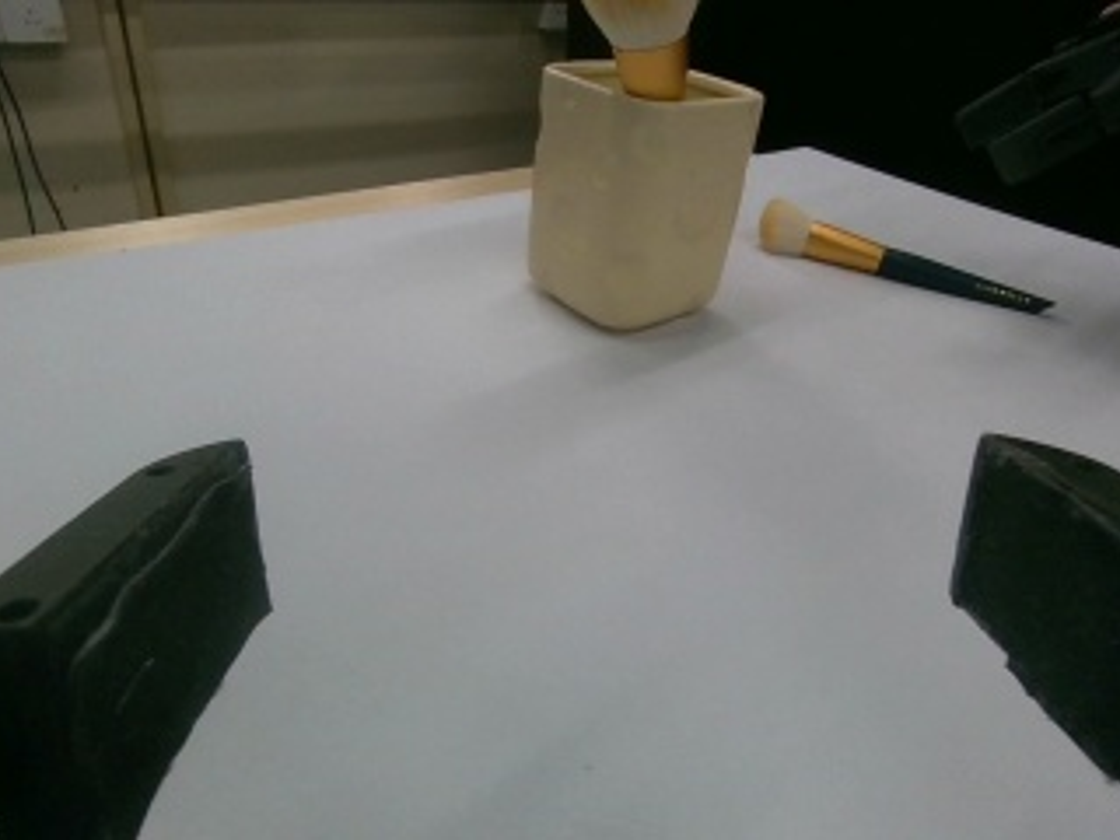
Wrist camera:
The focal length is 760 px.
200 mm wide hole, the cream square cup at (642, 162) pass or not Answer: yes
